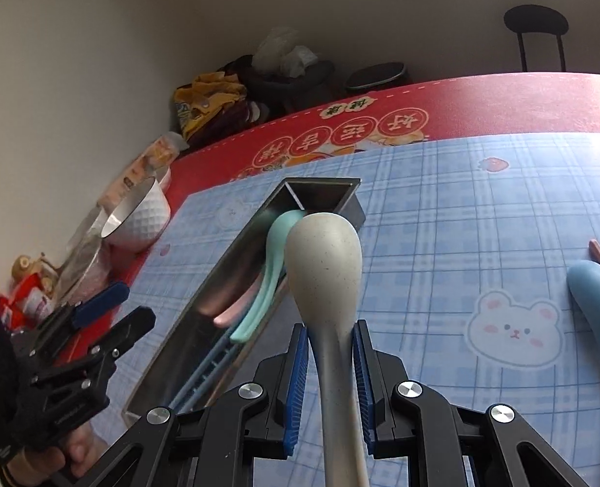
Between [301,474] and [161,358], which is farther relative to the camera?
[161,358]

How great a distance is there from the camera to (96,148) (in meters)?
0.731

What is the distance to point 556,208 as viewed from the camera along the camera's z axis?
0.176m

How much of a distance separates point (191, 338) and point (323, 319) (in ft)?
0.574

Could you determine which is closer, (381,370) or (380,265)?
(381,370)

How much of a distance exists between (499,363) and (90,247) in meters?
0.603

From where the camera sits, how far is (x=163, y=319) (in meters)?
0.326

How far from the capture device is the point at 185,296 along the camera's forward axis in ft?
1.090

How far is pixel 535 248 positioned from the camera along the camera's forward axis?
0.168 metres

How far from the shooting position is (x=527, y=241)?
0.575 feet

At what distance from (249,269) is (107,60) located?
0.980 m

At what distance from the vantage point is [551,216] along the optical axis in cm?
17.5

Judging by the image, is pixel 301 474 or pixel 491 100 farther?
pixel 491 100

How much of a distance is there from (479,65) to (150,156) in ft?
3.828

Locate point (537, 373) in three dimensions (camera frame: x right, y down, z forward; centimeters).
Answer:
(13.4, 7.3, 12.0)

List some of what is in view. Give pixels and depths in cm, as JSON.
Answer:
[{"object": "blue check mat", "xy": [455, 241], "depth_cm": 20.9}]

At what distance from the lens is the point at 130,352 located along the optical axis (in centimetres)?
31.9

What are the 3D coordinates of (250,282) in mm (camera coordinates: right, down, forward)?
(-48, 38, 291)
